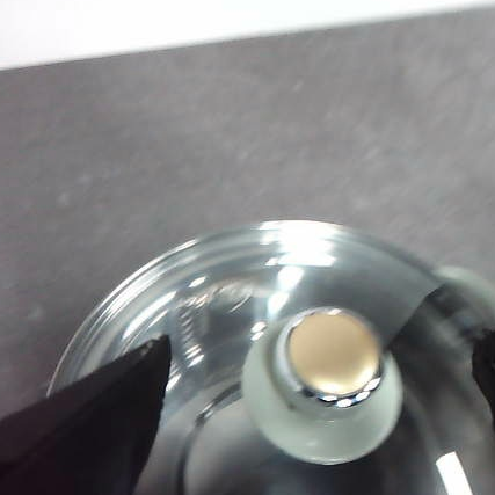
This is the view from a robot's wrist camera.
<question>I'd like to know the vertical offset, gripper frame, from my fingers' line to the knob seen at x=321, y=387. Use meters. No need to be exact.</question>
<answer>0.05 metres down.</answer>
<question>Tool tip moves 0.1 metres along its heading. Still short of the knob seen at x=321, y=387 afterwards?</question>
<answer>No.</answer>
